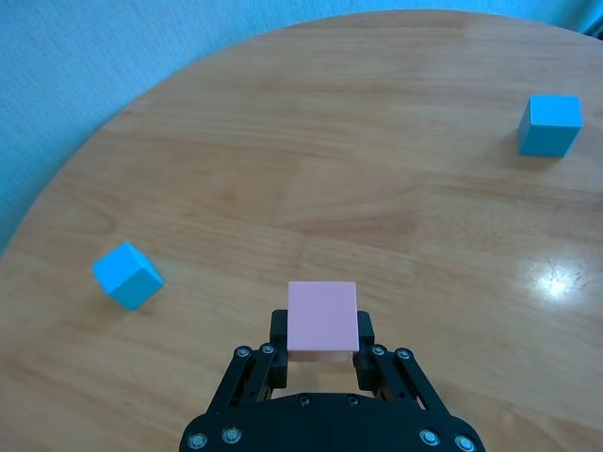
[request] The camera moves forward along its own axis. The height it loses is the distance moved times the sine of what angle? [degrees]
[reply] 55
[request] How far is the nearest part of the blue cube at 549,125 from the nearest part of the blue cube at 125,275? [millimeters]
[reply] 278
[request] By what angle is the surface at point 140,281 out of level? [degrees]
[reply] 90
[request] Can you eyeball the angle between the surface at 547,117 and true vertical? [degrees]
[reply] 88
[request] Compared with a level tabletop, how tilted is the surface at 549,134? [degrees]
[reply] 89
